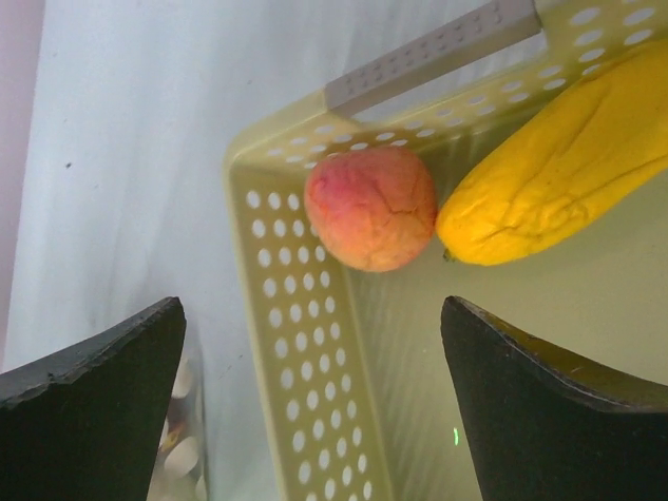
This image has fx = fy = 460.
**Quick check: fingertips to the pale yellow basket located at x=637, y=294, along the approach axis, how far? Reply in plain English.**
2.8 centimetres.

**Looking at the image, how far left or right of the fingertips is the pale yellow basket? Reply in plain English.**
My estimate is 14.0 centimetres right.

